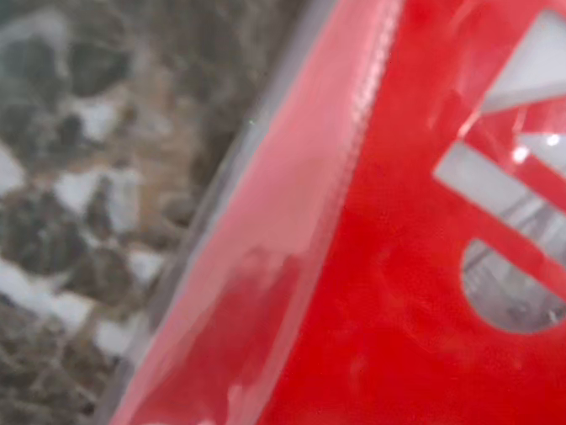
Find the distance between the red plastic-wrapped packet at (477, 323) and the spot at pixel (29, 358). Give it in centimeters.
approximately 6.8 cm
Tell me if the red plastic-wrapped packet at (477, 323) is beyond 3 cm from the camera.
yes
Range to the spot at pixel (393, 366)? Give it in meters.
approximately 0.076 m
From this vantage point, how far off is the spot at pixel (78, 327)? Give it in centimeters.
approximately 8.8 cm
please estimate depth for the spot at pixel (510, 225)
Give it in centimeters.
approximately 7.0 cm
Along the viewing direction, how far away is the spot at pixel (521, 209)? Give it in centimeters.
approximately 7.0 cm
